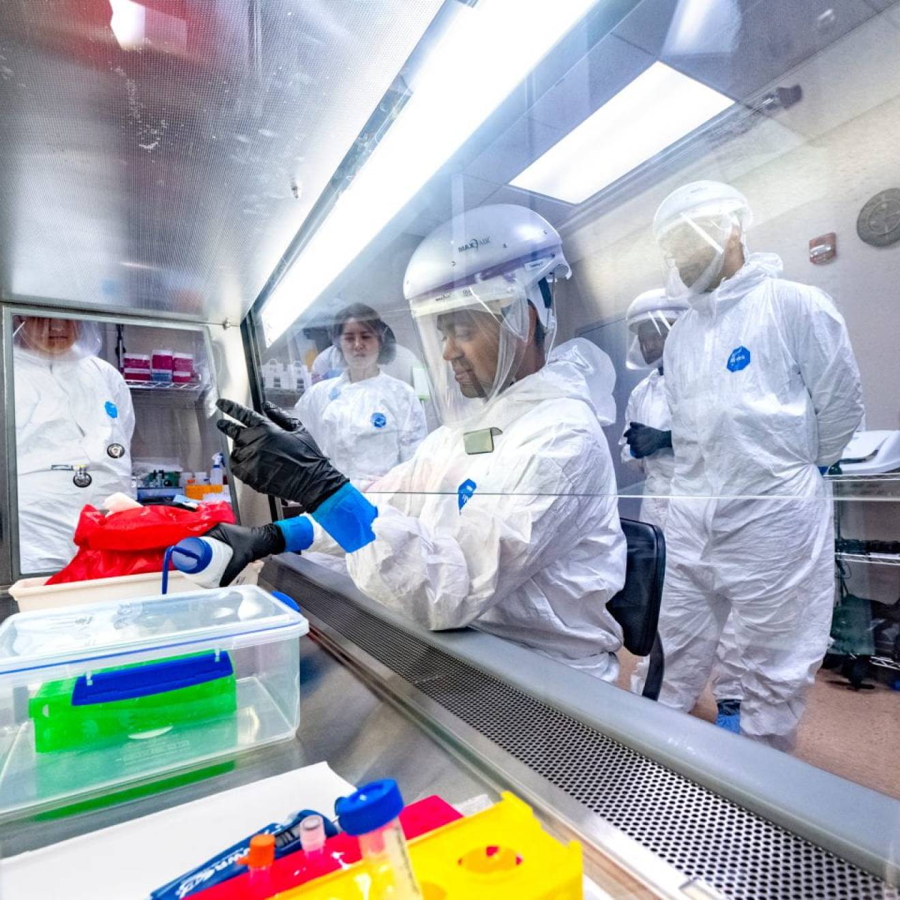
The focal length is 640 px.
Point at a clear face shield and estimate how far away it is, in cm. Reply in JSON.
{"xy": [475, 343], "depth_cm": 92.5}
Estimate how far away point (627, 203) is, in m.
0.724
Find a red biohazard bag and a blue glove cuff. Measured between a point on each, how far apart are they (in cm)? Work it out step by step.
Red biohazard bag: pixel (133, 539), depth ~ 89.3 cm
Blue glove cuff: pixel (348, 518), depth ~ 82.9 cm
Difference across the image ~ 31.2 cm
Depth difference = 89.3 - 82.9 = 6.4 cm
Straight-line distance = sqrt(difference across the image**2 + depth difference**2) = sqrt(31.2**2 + 6.4**2) = 31.8 cm
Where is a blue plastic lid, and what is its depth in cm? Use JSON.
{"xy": [369, 806], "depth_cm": 33.1}
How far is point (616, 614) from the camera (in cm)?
90.2
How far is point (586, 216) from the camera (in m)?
0.776
